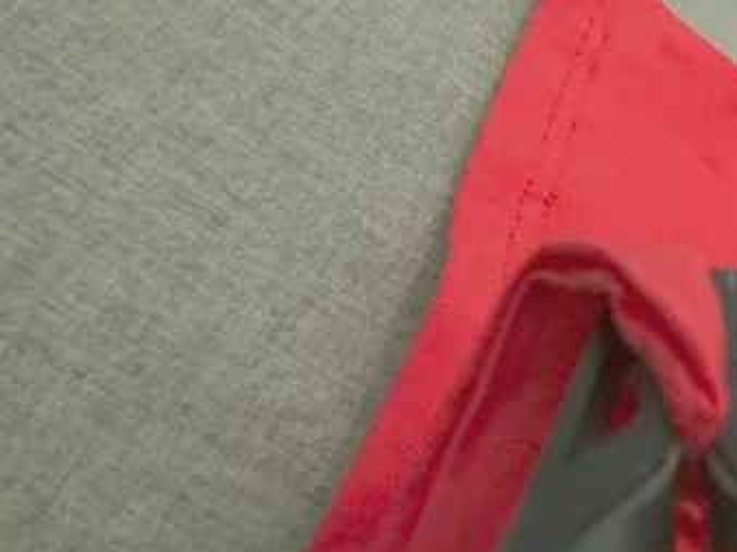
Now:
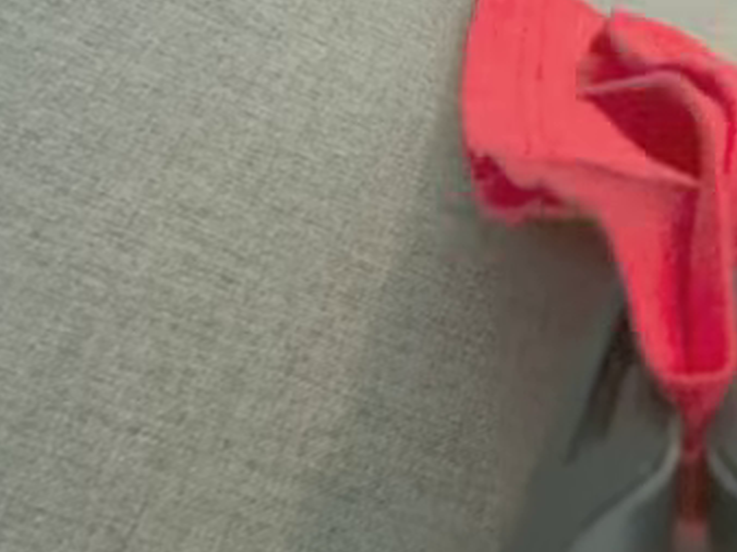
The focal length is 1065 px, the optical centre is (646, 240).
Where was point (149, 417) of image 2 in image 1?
[101, 362]
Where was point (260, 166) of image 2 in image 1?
[277, 105]
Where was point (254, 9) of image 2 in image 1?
out of view
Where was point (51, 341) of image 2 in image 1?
[2, 251]
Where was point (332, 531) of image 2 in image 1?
[291, 534]
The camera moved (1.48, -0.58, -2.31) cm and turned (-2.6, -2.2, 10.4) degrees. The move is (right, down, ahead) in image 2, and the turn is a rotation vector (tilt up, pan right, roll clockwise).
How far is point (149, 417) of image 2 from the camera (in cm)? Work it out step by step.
Same point in image 1: (101, 362)
Lens distortion: small
Corrected for the turn = (101, 362) rotated by (2.6, 2.2, -10.4) degrees = (180, 402)
Parallax in x = 180 - 149 = 31 px
Pixels from centre = 180 - 646 = -466 px
Depth = (focal length * move right - pixels from centre * move ahead) / parallax = (1065 * 1.48 - (-466) * (-2.31)) / 31 = (1576.2 - 1076.46) / 31 = 499.74 / 31 = 16.1 cm
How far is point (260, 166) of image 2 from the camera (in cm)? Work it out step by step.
Same point in image 1: (277, 105)
Lens distortion: small
Corrected for the turn = (277, 105) rotated by (2.6, 2.2, -10.4) degrees = (298, 123)
Parallax in y = 123 - 166 = -43 px
Pixels from centre = 123 - 240 = -117 px
Depth = (focal length * move down - pixels from centre * move ahead) / parallax = (1065 * (-0.58) - (-117) * (-2.31)) / (-43) = (-617.7 - 270.27) / (-43) = -887.97 / (-43) = 20.7 cm
